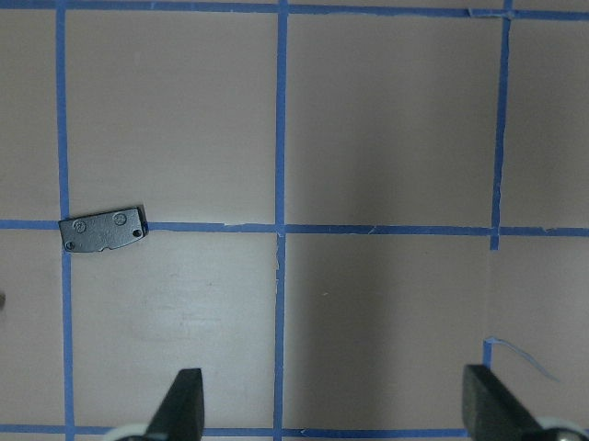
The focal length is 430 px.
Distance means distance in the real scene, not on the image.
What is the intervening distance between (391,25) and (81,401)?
548 millimetres

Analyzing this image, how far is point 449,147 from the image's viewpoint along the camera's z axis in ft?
1.545

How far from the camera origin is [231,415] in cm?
50.8

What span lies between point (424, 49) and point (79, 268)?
446mm

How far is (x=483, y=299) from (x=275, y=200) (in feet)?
0.876

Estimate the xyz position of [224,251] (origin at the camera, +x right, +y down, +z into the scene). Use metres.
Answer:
(-0.087, 0.032, 0.480)

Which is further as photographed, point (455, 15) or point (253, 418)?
point (253, 418)

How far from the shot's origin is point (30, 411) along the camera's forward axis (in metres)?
0.502

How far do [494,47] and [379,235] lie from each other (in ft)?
0.769

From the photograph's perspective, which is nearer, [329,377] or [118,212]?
[118,212]

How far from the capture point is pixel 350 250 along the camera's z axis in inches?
19.14

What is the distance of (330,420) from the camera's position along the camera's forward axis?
518 millimetres

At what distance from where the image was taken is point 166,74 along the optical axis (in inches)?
17.81

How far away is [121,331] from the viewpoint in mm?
490

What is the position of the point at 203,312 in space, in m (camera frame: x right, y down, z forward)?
(-0.112, 0.103, 0.490)

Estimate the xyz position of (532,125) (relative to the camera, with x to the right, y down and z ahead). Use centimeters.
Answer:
(25.2, -10.7, 46.9)

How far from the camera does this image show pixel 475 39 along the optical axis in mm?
453

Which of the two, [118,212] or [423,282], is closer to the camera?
[118,212]

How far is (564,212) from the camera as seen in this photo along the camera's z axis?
486mm

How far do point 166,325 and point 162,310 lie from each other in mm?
18

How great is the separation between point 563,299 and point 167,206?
18.46 inches
